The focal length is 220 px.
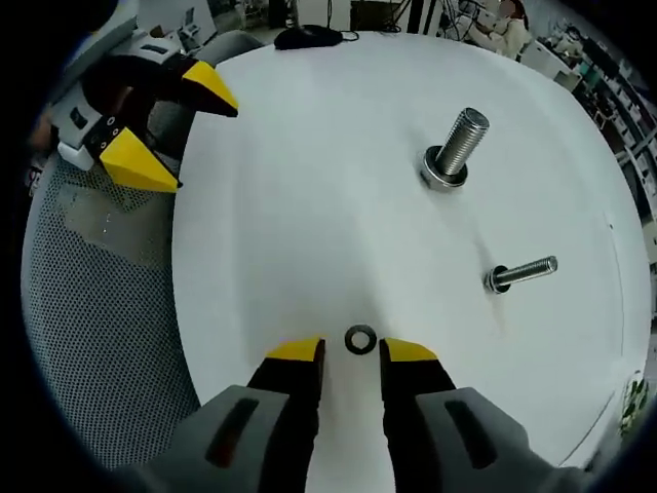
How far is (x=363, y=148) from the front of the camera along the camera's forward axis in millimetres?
163

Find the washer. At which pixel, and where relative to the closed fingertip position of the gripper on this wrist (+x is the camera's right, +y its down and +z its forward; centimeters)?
[361,339], offset (0.1, 0.2, -0.4)

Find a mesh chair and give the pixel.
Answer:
(92, 339)

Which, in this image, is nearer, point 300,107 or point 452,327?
point 452,327

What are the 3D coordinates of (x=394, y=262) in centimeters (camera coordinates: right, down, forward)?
(3.4, 1.1, 13.6)

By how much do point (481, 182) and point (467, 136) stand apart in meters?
0.074

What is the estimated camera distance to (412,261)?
0.447 feet

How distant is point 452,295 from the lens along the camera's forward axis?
129mm

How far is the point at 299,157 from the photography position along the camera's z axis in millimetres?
162

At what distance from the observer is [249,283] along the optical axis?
0.134 metres

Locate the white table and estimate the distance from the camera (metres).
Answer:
(307, 184), 0.154 metres

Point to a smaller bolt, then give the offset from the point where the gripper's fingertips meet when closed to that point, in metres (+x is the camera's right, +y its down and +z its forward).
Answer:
(523, 272), offset (0.092, -0.040, -0.037)

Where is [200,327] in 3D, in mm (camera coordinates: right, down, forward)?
(-103, 60, 125)

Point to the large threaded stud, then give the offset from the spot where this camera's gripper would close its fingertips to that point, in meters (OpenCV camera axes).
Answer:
(457, 147), offset (0.060, -0.116, -0.018)

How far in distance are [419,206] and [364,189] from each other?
1.62 inches

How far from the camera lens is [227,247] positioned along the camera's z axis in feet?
0.466

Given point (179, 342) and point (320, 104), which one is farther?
point (320, 104)

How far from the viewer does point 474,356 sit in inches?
4.55

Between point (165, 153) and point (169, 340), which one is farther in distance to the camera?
point (165, 153)

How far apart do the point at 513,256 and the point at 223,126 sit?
11.87 inches

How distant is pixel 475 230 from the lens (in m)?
0.141

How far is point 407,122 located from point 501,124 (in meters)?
0.137
